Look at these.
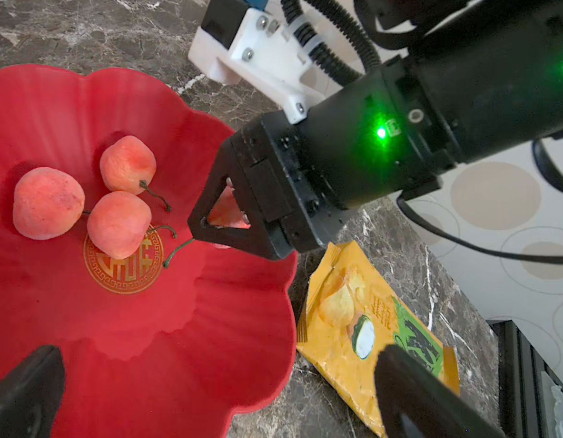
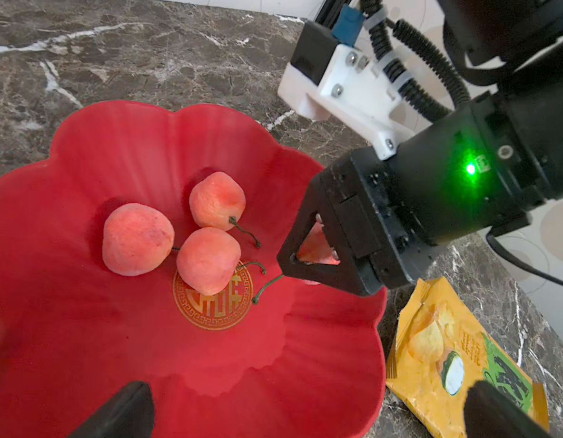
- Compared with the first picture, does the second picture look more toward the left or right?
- Left.
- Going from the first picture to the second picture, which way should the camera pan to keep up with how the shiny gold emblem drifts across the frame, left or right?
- Right.
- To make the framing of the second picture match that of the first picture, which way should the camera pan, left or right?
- Right.
